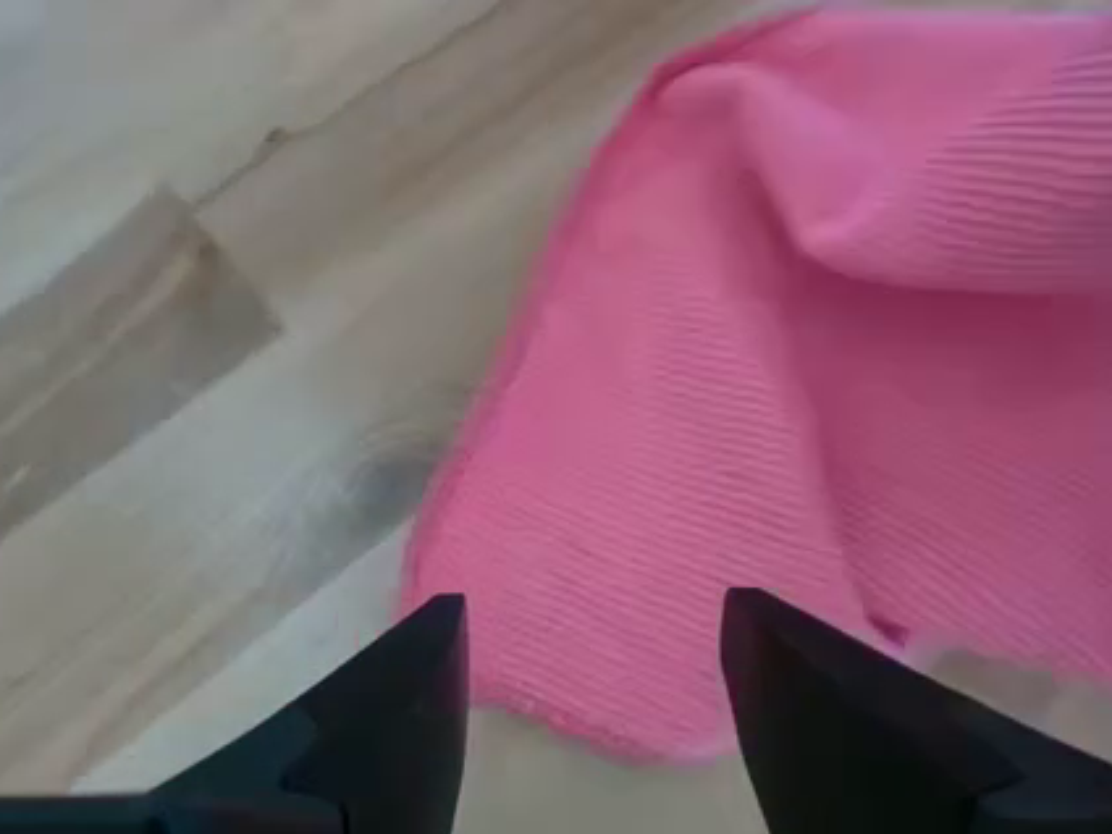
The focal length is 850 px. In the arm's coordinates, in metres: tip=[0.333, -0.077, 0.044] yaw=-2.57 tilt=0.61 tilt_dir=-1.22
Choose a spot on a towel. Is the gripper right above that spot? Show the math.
Towel: at (927, 418)
Going straight down, the gripper lands at: (537, 646)
Gap right in the picture ≈ 0.065 m
Gap up in the picture ≈ 0.038 m
Picture right, in the arm's axes = (cos(yaw), sin(yaw)) = (cos(-2.57), sin(-2.57)) = (-0.841, -0.541)
Picture up, in the arm's axes = (-sin(yaw), cos(yaw)) = (0.541, -0.841)
Move = gap right × picture right + gap up × picture up = 0.065 × (-0.841, -0.541) + 0.038 × (0.541, -0.841) = (-0.034, -0.067) m
Goal = tip + move = (0.333, -0.077) + (-0.034, -0.067) = (0.299, -0.144) m
Distance to move = √((-0.034)² + (-0.067)²) = 0.075 m
Lined up (within 0.02 m)? 0.075 ≥ 0.02, so no
